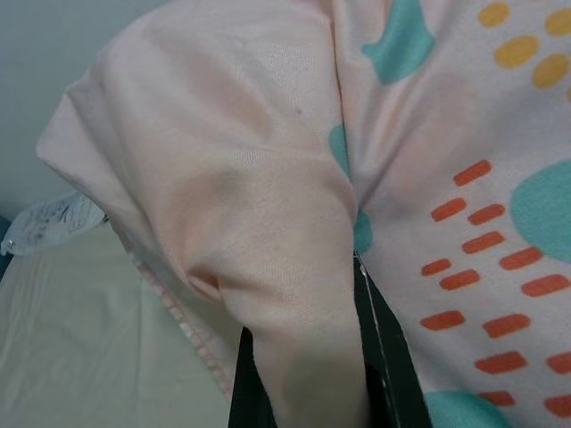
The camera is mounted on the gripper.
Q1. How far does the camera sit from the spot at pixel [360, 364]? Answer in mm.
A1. 62 mm.

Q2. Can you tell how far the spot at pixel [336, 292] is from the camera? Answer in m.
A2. 0.063 m.

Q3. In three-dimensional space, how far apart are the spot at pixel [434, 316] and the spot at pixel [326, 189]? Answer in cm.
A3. 4.3 cm.

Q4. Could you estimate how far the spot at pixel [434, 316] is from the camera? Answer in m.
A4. 0.088 m.

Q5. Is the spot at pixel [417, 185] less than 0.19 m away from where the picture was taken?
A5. Yes.

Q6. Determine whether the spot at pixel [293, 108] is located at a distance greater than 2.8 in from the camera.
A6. Yes.

